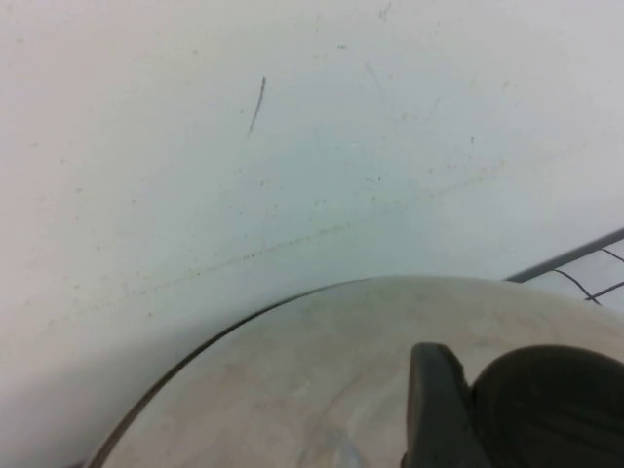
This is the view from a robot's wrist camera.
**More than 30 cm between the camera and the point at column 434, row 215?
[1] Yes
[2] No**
[1]

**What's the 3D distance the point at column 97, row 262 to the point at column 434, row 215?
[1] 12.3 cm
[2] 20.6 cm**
[2]

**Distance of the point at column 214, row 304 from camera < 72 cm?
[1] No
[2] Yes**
[2]

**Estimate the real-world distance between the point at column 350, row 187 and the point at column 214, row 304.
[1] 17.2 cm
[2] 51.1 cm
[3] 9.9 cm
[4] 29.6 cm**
[3]

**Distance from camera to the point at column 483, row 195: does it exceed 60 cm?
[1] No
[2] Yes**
[1]

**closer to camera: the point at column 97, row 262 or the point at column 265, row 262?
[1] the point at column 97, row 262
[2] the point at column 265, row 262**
[1]

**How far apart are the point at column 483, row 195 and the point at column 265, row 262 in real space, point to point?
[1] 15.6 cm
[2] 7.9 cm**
[1]

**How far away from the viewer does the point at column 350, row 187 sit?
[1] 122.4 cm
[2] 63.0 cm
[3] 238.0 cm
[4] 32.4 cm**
[4]

